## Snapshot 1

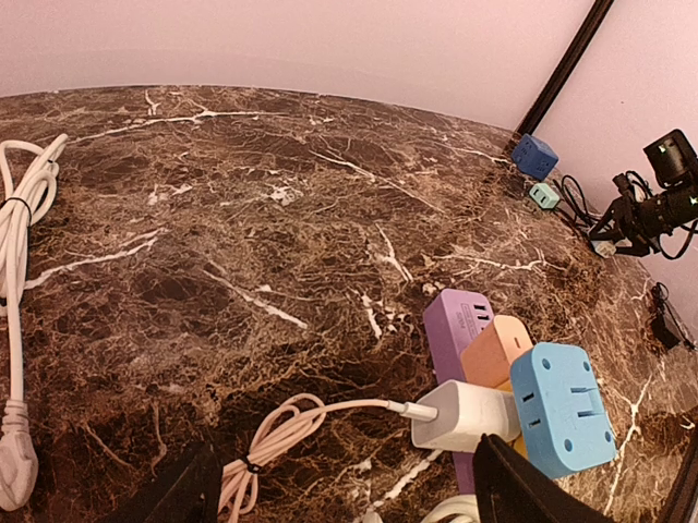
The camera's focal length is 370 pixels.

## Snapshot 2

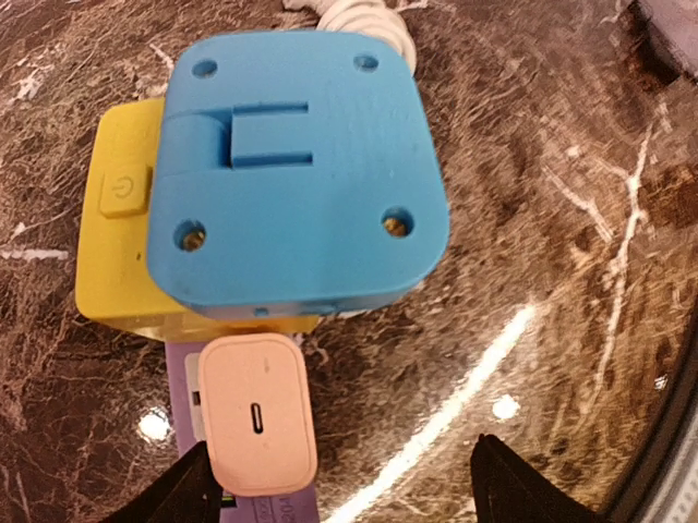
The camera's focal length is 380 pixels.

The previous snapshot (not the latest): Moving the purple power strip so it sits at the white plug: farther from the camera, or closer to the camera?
closer
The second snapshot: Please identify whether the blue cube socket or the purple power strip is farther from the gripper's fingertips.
the blue cube socket
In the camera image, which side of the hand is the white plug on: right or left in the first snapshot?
right
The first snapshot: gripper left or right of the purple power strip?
left
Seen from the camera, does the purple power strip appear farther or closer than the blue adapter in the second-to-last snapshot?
farther
